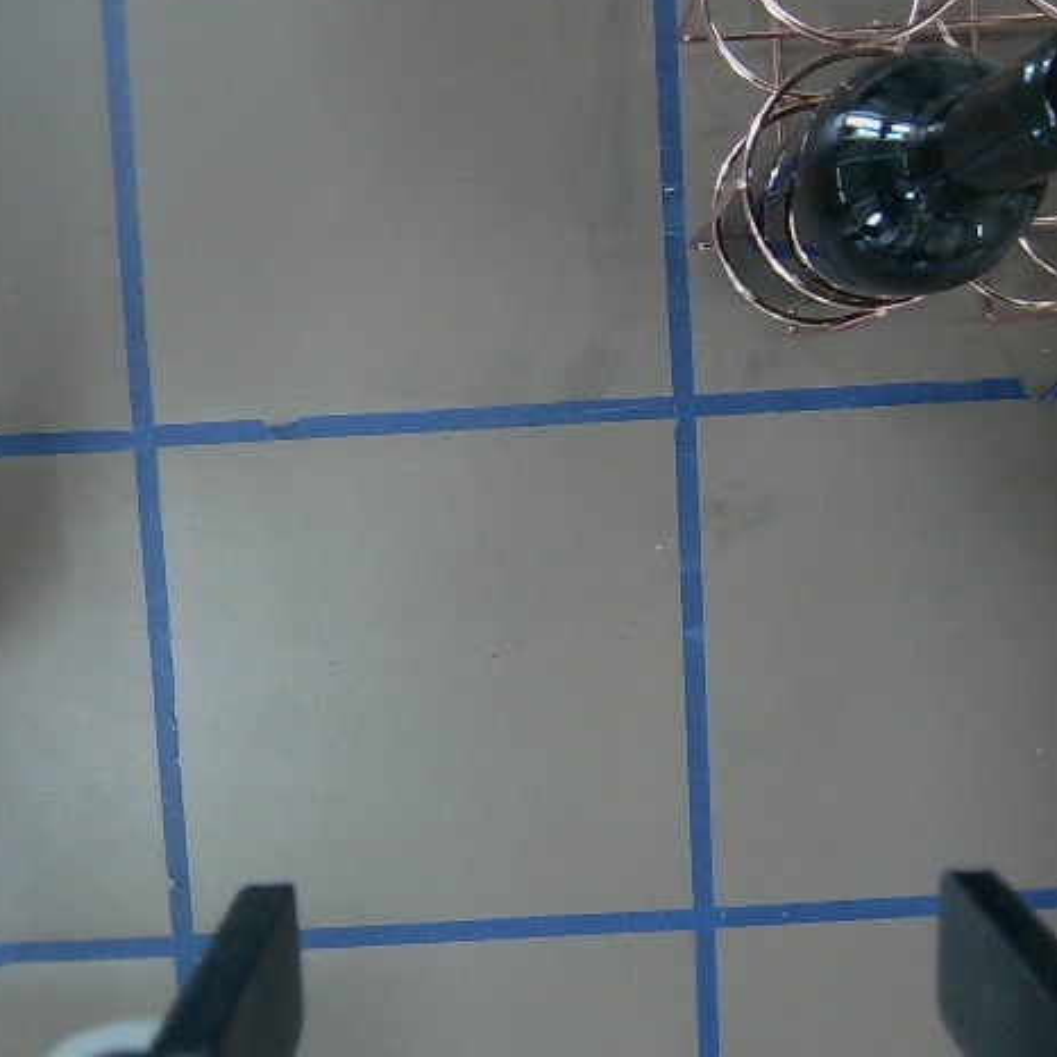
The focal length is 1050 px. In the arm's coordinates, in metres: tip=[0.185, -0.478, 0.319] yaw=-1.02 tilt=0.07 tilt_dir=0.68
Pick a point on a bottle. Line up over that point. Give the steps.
Bottle: at (924, 162)
Going straight down, the gripper lands at: (569, 623)
Gap right in the picture ≈ 0.096 m
Gap up in the picture ≈ 0.150 m
Picture right, in the arm's axes = (cos(yaw), sin(yaw)) = (cos(-1.02), sin(-1.02)) = (0.523, -0.852)
Picture up, in the arm's axes = (-sin(yaw), cos(yaw)) = (0.852, 0.523)
Move = gap right * picture right + gap up * picture up = 0.096 * (0.523, -0.852) + 0.150 * (0.852, 0.523) = (0.178, -0.003) m
Target = tip + move = (0.185, -0.478) + (0.178, -0.003) = (0.363, -0.481) m
Length of the move = sqrt(0.178^2 + (-0.003)^2) = 0.178 m
Lined up to begin with (within 0.02 m)? 0.178 >= 0.02, so no
